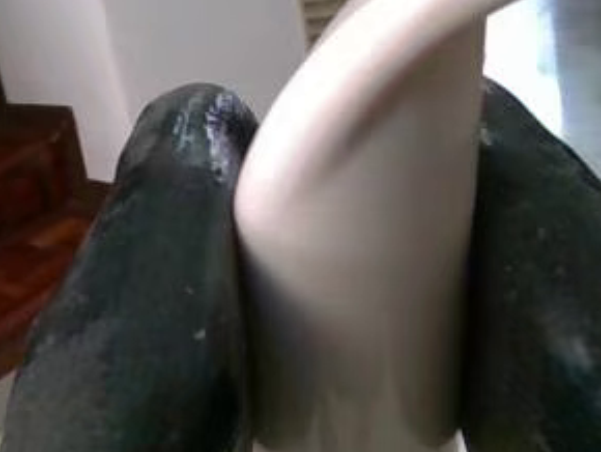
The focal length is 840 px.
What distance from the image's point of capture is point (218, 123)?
7.9cm

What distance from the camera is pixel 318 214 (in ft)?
0.211

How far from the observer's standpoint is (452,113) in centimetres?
6.1

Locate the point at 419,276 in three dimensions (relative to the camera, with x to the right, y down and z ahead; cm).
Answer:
(0.9, 0.4, 6.8)

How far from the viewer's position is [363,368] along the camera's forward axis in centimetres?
7.2

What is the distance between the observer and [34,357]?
0.064 metres

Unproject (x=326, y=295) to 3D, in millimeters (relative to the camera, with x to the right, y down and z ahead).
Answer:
(2, 5, 68)

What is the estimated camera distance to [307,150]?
62 millimetres

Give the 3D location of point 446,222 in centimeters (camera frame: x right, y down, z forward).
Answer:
(1.1, 0.0, 6.6)

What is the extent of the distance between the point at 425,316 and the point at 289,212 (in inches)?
0.58

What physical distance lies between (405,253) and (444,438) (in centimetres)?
2.4

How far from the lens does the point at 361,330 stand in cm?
7.0

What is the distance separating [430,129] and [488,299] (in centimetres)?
1.7

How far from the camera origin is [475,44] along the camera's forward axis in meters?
0.061

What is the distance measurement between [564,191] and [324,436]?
30 millimetres

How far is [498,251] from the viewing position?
0.231ft
